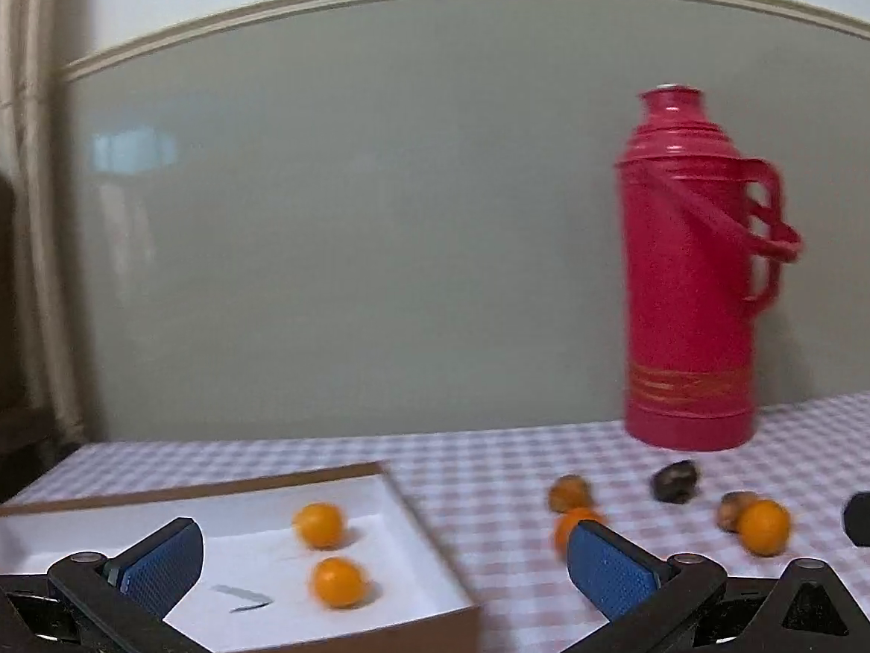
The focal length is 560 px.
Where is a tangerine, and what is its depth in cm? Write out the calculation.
Position in the image: (339, 583)
Opposite edges: (319, 562), (358, 601)
Apparent span = √((358 − 319)² + (601 − 562)²) = 55 px
Real span ≈ 3.2 cm
Distance from the camera = focal length × real span / apparent span = 560 × 3.2 / 55 = 32.6 cm
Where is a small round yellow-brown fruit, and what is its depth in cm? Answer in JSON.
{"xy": [571, 492], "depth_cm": 39.6}
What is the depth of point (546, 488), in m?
0.456
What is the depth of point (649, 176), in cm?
45.5
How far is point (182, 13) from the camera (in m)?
0.604
